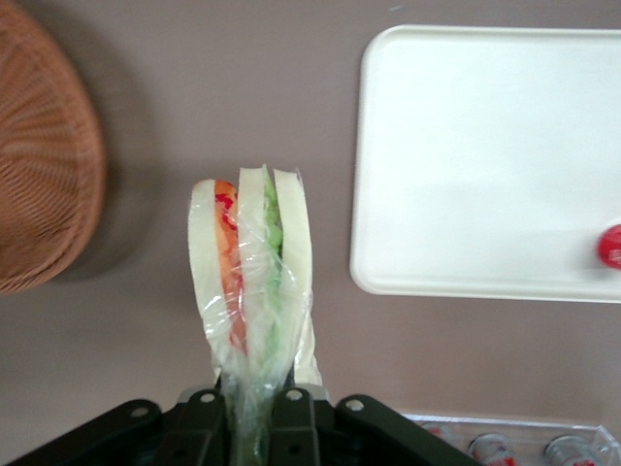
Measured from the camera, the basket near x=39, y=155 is 38.4 cm away.
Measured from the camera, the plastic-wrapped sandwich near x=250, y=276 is 13.4 cm away.
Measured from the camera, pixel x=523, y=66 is 35.1 cm away.
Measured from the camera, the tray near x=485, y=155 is 37.6 cm away.
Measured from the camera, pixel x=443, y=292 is 42.2 cm away.
